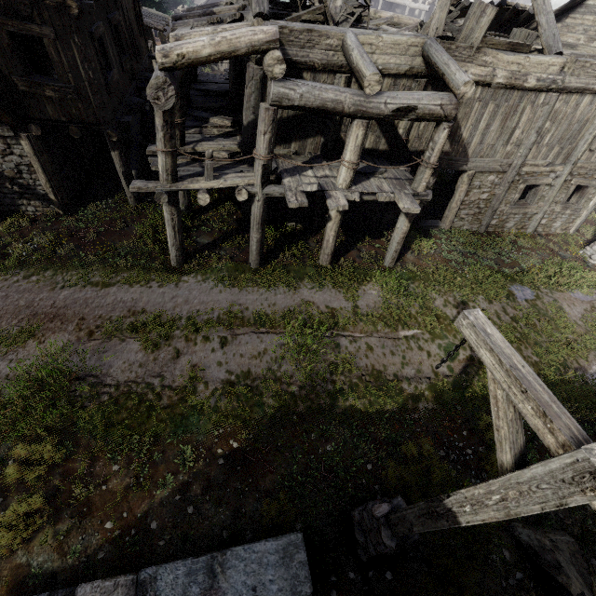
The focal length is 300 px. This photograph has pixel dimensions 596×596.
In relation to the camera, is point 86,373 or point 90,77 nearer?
point 86,373

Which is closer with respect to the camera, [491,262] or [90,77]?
[90,77]

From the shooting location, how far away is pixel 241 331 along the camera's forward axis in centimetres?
777

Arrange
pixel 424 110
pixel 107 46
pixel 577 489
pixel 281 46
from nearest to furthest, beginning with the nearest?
pixel 577 489 → pixel 424 110 → pixel 281 46 → pixel 107 46

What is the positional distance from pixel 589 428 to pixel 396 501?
6164 mm

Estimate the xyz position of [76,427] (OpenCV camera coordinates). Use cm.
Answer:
(-448, 263, 604)

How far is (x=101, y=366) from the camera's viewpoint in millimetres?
6680

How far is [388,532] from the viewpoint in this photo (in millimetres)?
4438

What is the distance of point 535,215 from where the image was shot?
12820 mm

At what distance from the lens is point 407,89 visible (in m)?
8.79

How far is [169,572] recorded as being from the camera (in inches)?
168

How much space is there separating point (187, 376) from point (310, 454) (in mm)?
3171

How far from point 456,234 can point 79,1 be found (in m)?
13.7

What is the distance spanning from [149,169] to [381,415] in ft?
44.1

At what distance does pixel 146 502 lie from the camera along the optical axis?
17.6ft

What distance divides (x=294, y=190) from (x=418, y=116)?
344 centimetres

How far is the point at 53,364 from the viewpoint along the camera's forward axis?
6281mm

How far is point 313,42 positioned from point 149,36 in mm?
28371

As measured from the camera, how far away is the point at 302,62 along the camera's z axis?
7918mm

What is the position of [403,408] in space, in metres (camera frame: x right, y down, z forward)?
(2.48, 2.58, 6.98)

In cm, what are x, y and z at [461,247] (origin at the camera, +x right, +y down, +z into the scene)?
(650, -202, 1184)

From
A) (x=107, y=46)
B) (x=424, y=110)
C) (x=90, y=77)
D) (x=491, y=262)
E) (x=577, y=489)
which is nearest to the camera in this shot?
(x=577, y=489)

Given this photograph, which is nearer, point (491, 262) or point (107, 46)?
point (107, 46)
